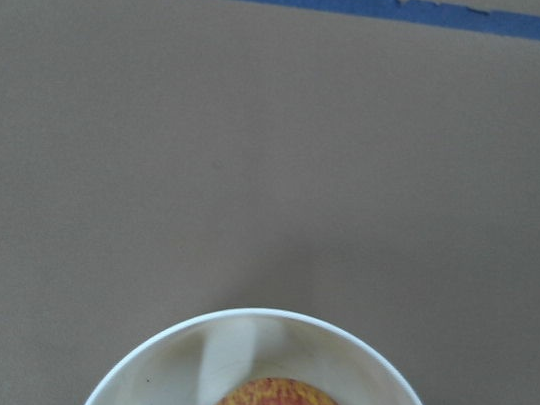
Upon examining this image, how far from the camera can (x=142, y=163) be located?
183mm

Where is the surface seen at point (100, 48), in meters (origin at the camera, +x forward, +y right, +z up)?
(0.183, -0.067, 0.061)

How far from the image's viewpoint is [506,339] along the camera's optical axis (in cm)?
18.7

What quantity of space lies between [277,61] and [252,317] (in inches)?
3.92

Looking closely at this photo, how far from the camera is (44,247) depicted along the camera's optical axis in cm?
18.0

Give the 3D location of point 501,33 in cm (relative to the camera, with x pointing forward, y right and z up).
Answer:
(19.0, 9.2, 6.7)

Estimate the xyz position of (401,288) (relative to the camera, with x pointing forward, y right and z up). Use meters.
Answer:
(0.186, 0.052, -0.034)

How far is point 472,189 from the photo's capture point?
188 mm

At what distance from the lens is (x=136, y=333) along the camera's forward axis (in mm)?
181

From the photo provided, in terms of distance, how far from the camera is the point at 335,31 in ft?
0.614

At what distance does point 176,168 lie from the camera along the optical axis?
0.183 meters

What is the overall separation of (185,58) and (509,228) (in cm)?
14.5

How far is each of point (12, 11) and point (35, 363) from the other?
0.459 feet

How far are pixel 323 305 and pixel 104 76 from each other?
0.125m

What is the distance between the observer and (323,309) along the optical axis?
18.4 cm

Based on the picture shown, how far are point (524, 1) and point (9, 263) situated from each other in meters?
0.229

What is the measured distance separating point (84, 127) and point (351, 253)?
11.7cm

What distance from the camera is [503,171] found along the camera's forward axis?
0.619ft
